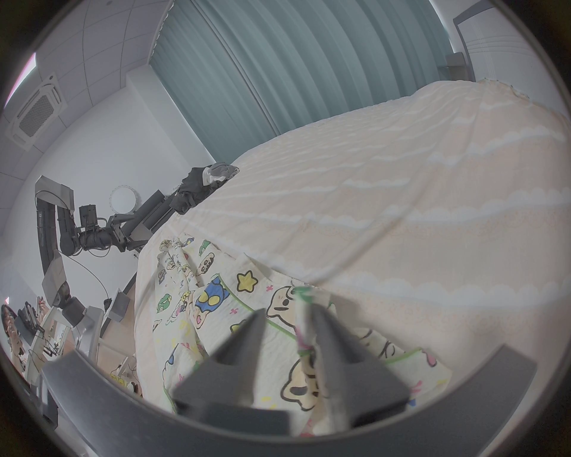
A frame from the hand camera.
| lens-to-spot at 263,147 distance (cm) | 112.3 |
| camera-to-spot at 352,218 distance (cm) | 17.4 |
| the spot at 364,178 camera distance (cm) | 21.8 |
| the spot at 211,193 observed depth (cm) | 79.9 |
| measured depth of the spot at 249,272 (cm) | 16.3 |
